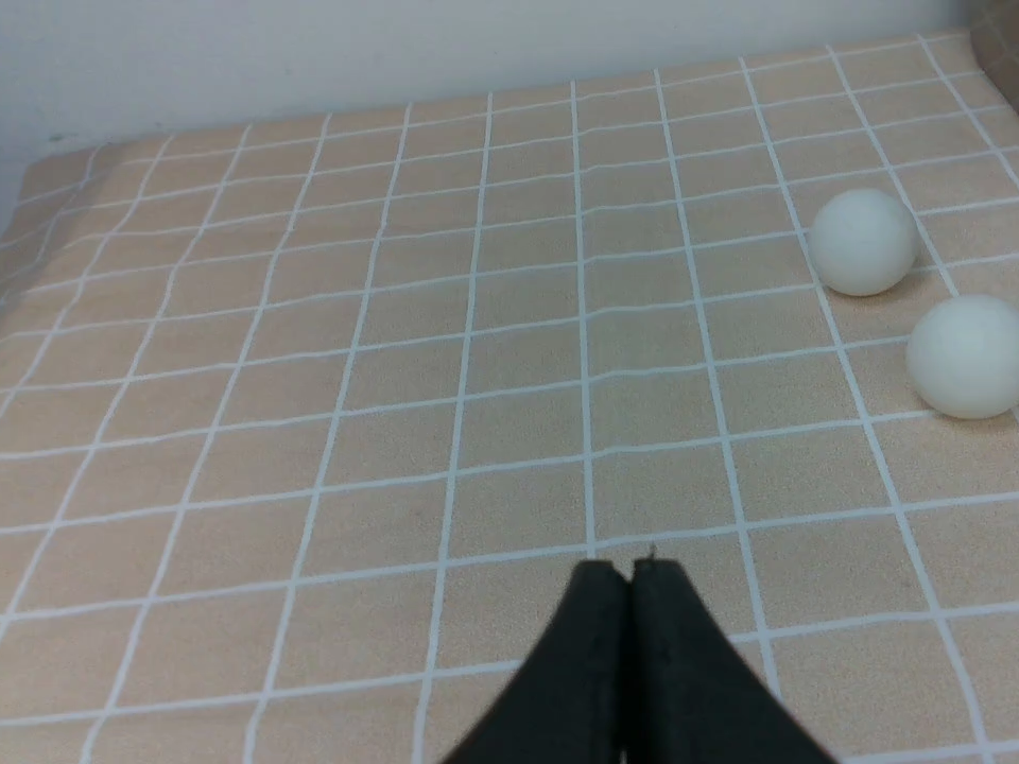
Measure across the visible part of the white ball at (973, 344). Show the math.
Physical span ≈ 3.9 cm
Edge pixels: (973, 295), (973, 418)
Span in the image = 418 - 295 = 123 px
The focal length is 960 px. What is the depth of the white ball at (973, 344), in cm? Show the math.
Depth = focal length · physical span / span in the image = 960 · 3.9 / 123 = 30.4 cm
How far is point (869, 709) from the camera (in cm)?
24.9
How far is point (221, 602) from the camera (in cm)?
30.3
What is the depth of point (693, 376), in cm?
35.2
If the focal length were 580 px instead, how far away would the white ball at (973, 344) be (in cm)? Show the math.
Depth = focal length · physical span / span in the image = 580 · 3.9 / 123 = 18.4 cm
